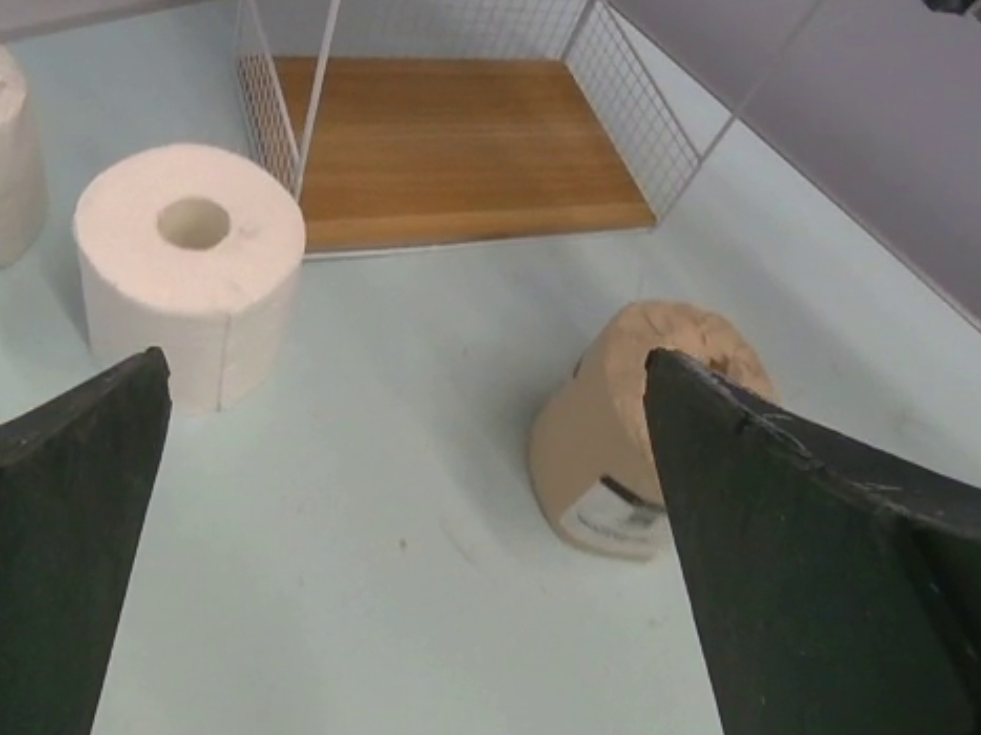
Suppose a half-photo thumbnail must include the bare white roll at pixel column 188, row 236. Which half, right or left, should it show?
left
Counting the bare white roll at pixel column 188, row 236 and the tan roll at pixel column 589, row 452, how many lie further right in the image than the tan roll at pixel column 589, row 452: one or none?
none
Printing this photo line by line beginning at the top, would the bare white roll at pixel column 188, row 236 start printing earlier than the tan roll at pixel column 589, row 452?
yes
